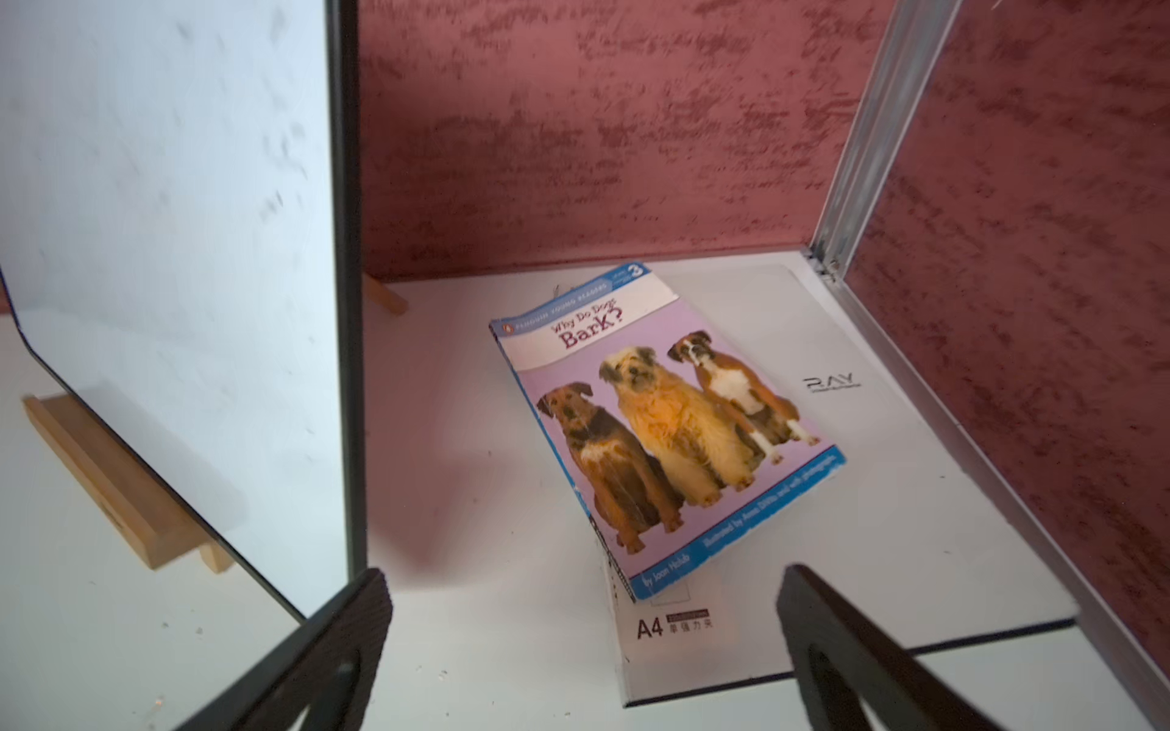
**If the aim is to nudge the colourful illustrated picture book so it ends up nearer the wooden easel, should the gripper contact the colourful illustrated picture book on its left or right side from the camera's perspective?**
right

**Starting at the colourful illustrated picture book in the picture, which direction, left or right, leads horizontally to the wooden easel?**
left

